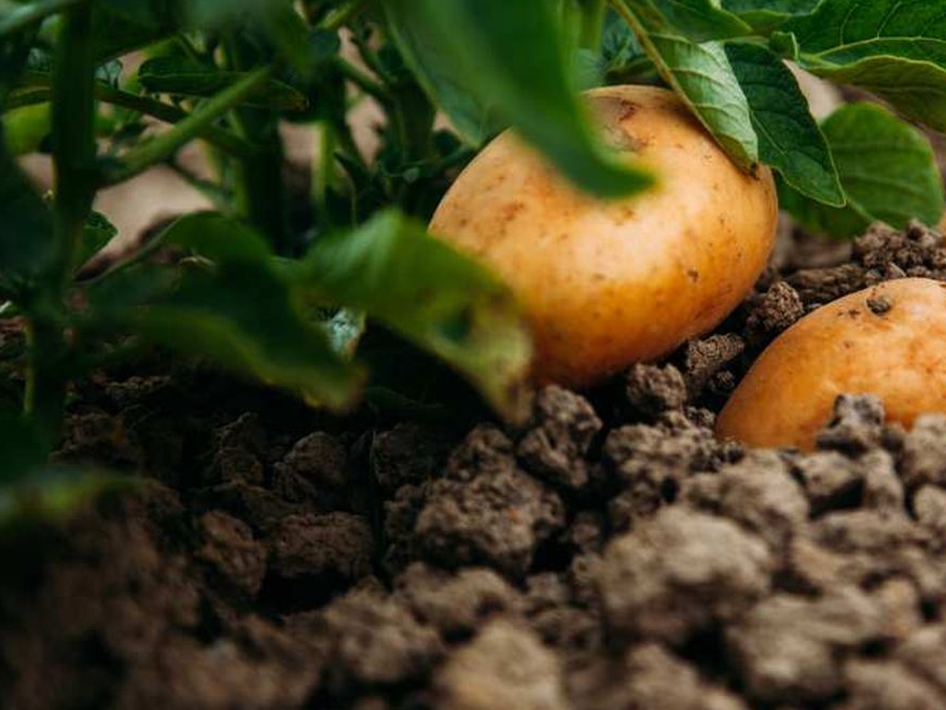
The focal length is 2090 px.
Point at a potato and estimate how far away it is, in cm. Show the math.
Location: (615, 244)
Endpoints: (436, 235), (776, 219)
Size in the image = √((776 - 436)² + (235 - 219)²) = 340 px
True size ≈ 7.6 cm
Depth = focal length · true size / size in the image = 2090 · 7.6 / 340 = 46.7 cm
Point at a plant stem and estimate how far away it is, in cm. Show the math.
Location: (65, 218)
Endpoints: (44, 436), (82, 2)
Size in the image = √((82 - 44)² + (436 - 2)²) = 436 px
True size ≈ 9.2 cm
Depth = focal length · true size / size in the image = 2090 · 9.2 / 436 = 44.1 cm
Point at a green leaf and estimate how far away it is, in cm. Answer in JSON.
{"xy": [944, 66], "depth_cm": 50.2}
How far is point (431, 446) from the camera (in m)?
0.48
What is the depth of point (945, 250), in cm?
54.1
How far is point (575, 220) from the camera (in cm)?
46.0
